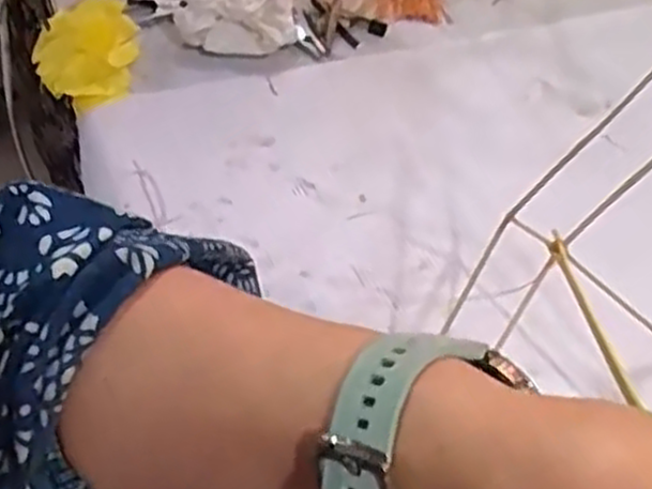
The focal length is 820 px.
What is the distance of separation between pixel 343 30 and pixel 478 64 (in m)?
0.114

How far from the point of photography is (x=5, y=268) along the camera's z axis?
256 mm

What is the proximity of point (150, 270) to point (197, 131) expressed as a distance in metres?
0.360

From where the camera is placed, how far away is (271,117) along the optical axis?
0.620m

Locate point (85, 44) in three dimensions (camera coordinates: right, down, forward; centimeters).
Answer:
(-19.1, -16.0, 63.1)

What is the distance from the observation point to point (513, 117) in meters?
0.672

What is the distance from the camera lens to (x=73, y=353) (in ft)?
0.768

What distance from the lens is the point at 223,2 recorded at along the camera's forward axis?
2.134 ft

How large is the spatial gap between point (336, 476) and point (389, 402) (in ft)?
0.068

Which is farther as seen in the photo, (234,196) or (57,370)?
(234,196)

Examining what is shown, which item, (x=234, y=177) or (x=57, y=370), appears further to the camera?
(x=234, y=177)

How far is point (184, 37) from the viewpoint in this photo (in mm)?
646

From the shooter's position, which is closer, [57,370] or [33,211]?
[57,370]

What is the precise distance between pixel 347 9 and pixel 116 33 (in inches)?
7.96

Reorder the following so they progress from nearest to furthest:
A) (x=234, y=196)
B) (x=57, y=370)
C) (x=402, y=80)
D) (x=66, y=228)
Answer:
(x=57, y=370)
(x=66, y=228)
(x=234, y=196)
(x=402, y=80)

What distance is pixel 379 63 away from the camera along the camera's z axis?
0.687 m

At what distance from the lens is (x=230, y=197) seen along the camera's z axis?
555 millimetres

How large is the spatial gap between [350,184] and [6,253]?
13.95 inches

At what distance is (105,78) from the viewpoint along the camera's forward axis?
0.619 metres

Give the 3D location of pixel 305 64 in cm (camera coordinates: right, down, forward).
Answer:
(-1.8, -14.5, 66.4)

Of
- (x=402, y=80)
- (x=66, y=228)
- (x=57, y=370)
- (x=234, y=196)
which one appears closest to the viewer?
(x=57, y=370)

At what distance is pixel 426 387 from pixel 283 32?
510mm

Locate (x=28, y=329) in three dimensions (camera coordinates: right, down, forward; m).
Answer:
(-0.090, 0.026, 0.238)
